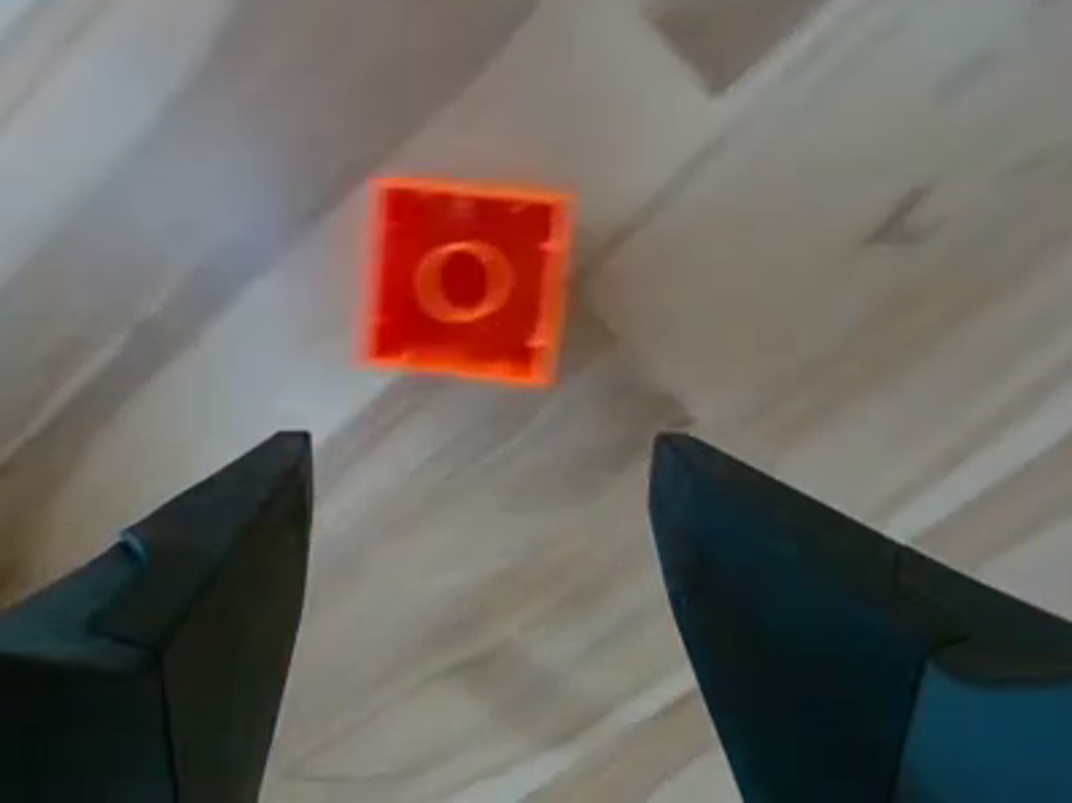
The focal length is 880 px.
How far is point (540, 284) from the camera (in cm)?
14.6
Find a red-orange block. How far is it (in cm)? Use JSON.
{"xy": [472, 241], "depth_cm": 14.6}
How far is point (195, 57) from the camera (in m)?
0.164
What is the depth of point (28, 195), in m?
0.175
